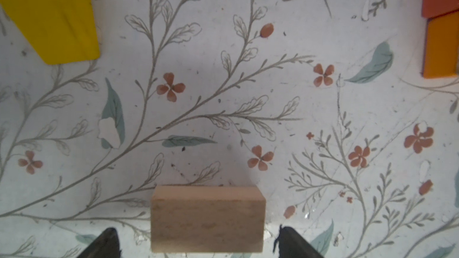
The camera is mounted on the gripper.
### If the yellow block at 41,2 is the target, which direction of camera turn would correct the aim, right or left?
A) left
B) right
A) left

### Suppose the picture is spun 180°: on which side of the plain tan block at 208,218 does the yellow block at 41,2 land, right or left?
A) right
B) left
A) right

